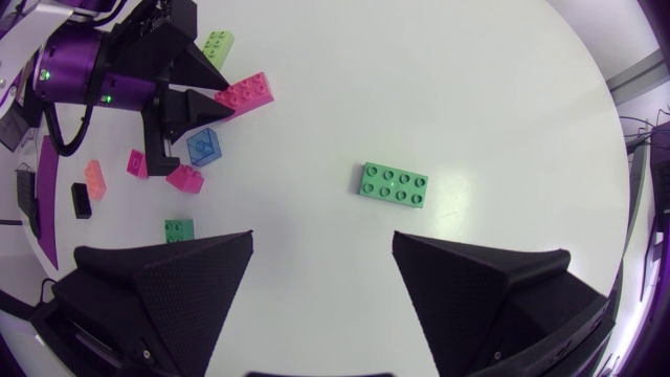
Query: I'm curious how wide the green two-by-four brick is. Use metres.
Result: 0.031 m
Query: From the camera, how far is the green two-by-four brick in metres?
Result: 0.215 m
